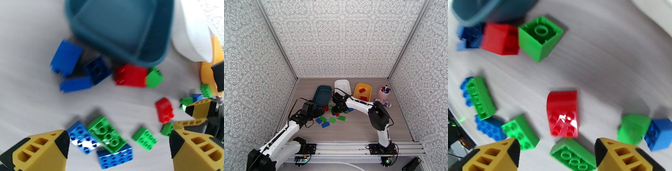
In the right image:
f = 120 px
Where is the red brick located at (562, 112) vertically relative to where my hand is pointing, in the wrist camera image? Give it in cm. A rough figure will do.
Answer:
up: 1
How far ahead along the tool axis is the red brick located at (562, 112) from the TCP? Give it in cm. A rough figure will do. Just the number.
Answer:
3
